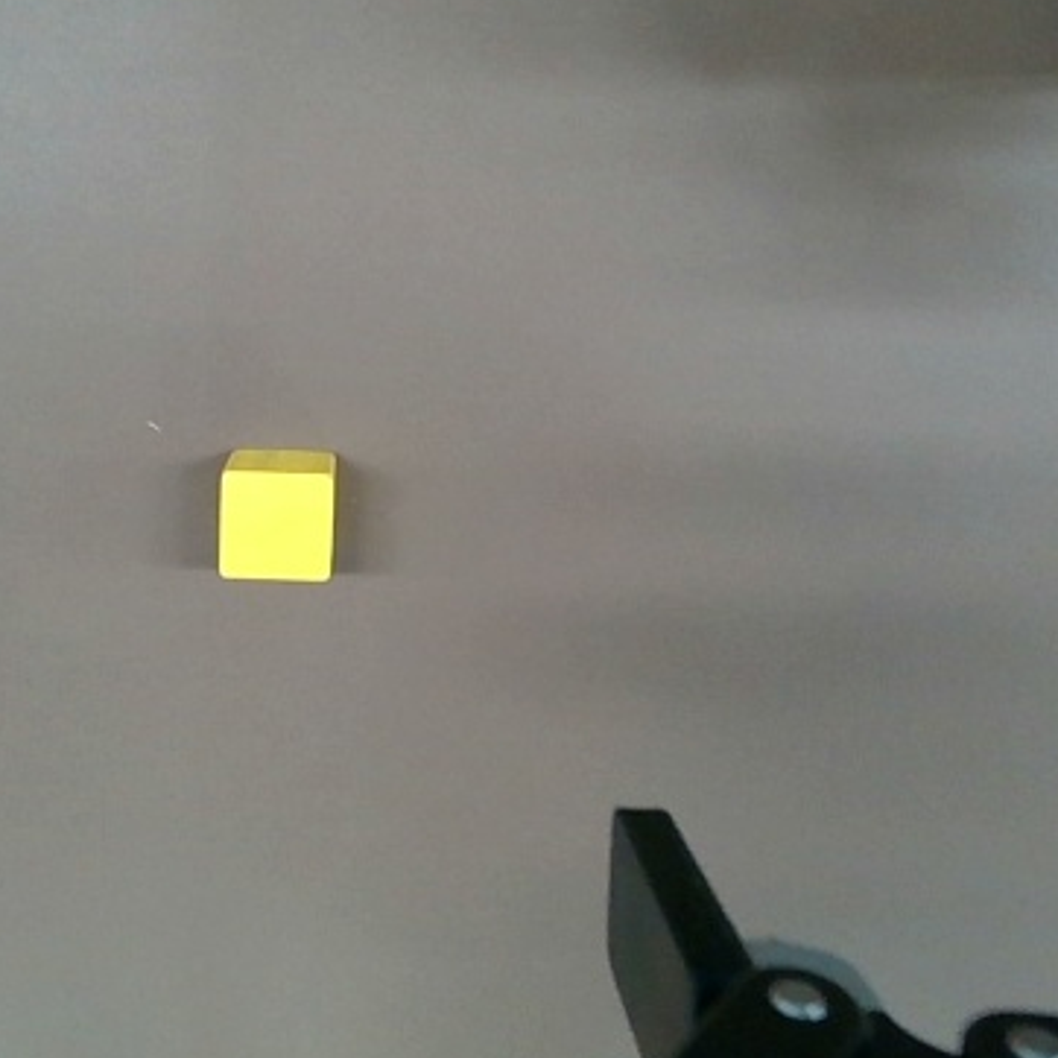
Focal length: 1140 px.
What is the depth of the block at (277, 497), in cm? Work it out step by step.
Real size: about 5.8 cm
Edges: (277, 451), (277, 580)
Size in pixels = 580 - 451 = 129 px
Depth = focal length * real size / size in pixels = 1140 * 5.8 / 129 = 51.3 cm
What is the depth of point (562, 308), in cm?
53.0
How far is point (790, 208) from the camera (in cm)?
52.2
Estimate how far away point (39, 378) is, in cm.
53.7
